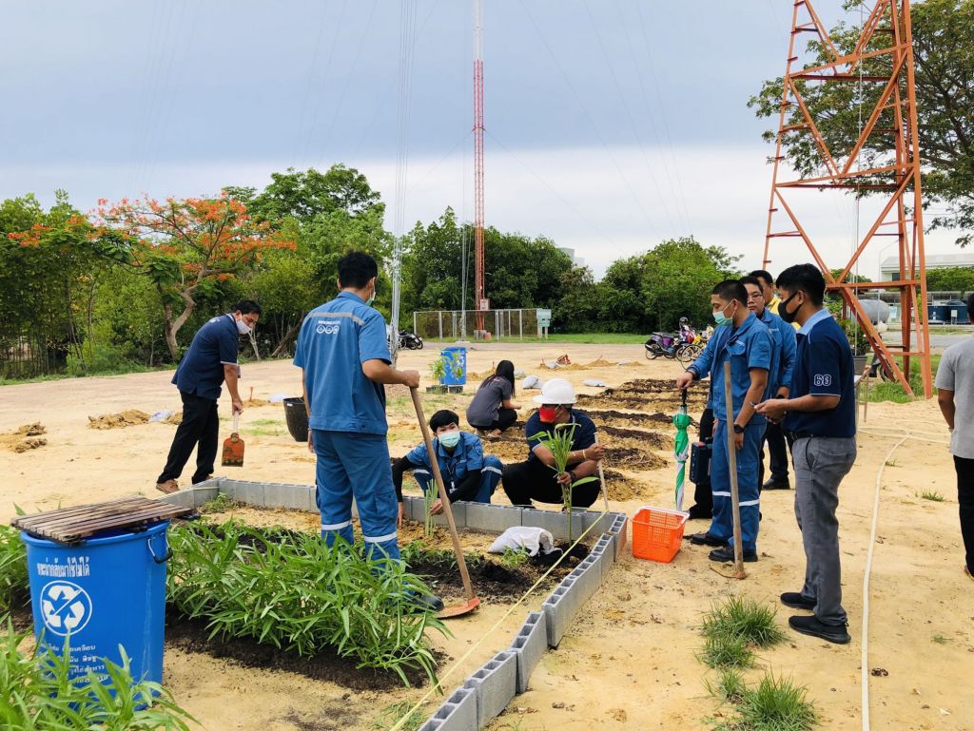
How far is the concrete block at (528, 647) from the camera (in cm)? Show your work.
Edges: (542, 610), (517, 693)
Physical size: about 37.7 cm
Apparent size = sqrt((542 - 517)^2 + (693 - 610)^2) = 87 px
Focal length: about 730 px
Distance = focal length * physical size / apparent size = 730 * 37.7 / 87 = 316.3 cm
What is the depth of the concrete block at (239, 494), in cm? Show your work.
Edges: (220, 490), (263, 494)
Physical size: about 36.2 cm
Apparent size = sqrt((263 - 220)^2 + (494 - 490)^2) = 43 px
Distance = focal length * physical size / apparent size = 730 * 36.2 / 43 = 614.6 cm
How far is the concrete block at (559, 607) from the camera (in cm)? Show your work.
Edges: (572, 574), (552, 648)
Physical size: about 37.3 cm
Apparent size = sqrt((572 - 552)^2 + (648 - 574)^2) = 77 px
Distance = focal length * physical size / apparent size = 730 * 37.3 / 77 = 353.6 cm
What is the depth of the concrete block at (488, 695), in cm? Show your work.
Edges: (513, 652), (478, 728)
Physical size: about 32.5 cm
Apparent size = sqrt((513 - 478)^2 + (728 - 652)^2) = 84 px
Distance = focal length * physical size / apparent size = 730 * 32.5 / 84 = 282.4 cm
